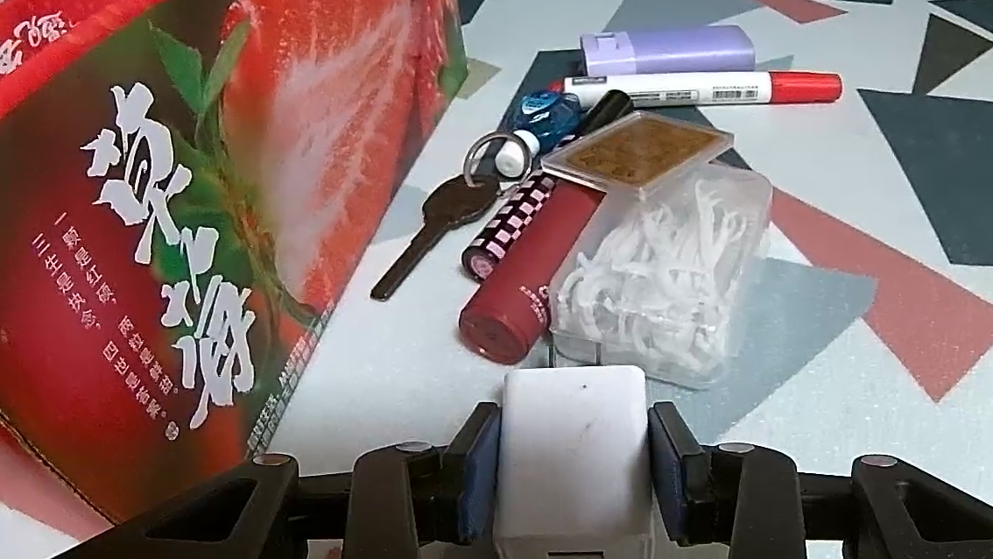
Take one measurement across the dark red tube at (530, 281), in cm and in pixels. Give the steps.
Real size ≈ 6.8 cm
Opposite edges: (481, 355), (593, 190)
Apparent size = √((593 - 481)² + (355 - 190)²) = 199 px
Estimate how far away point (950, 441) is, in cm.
16.7
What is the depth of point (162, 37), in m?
0.128
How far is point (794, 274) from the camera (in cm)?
22.7
